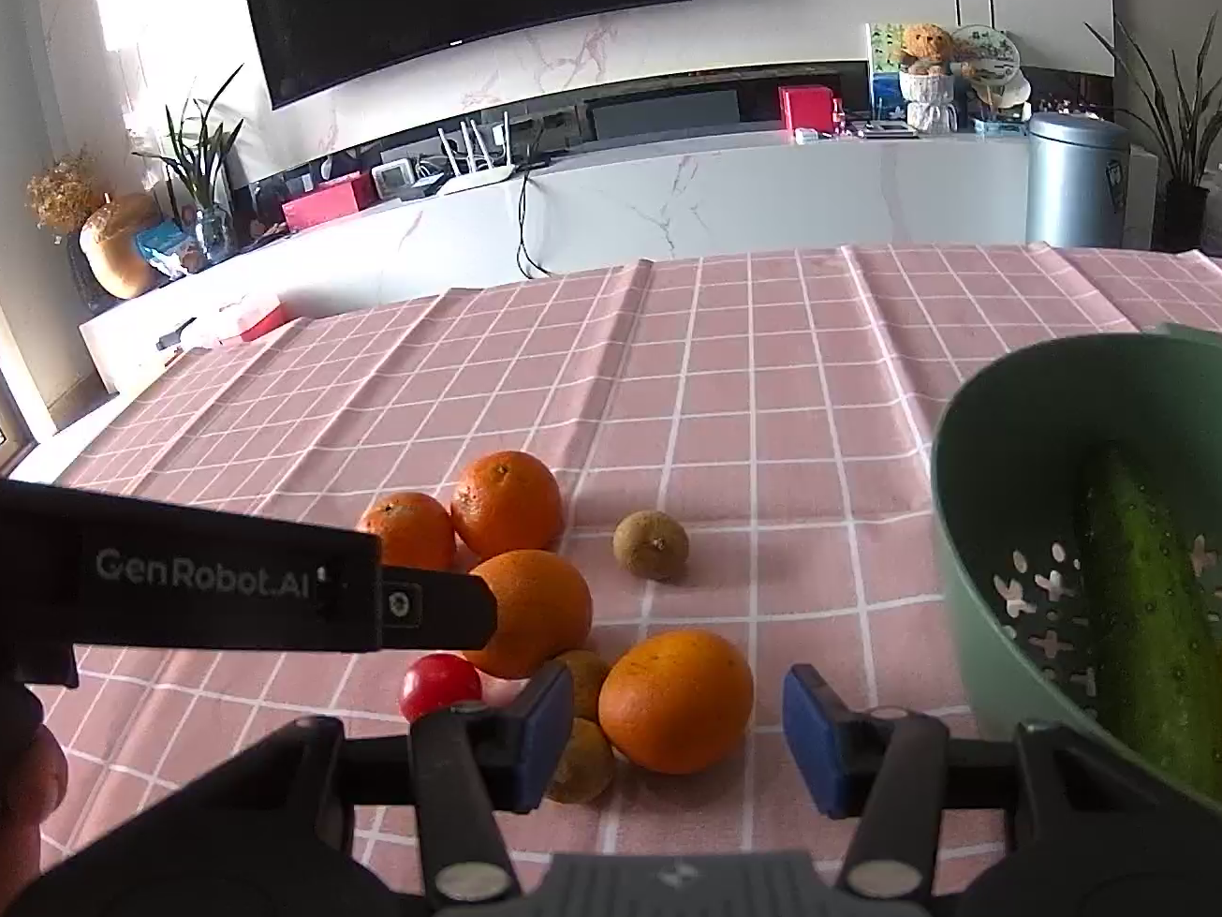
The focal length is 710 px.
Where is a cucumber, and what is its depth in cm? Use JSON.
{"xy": [1161, 699], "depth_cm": 14.2}
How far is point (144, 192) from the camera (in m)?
1.668
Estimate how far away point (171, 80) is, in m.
1.453
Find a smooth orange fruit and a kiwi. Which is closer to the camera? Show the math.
Smooth orange fruit: pixel (678, 699), depth ≈ 18.1 cm
Kiwi: pixel (652, 546), depth ≈ 25.4 cm
Depths: 18.1 < 25.4
Closer to the camera: smooth orange fruit
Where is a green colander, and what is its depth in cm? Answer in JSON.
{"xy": [1218, 406], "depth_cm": 20.5}
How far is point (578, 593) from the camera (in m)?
0.224
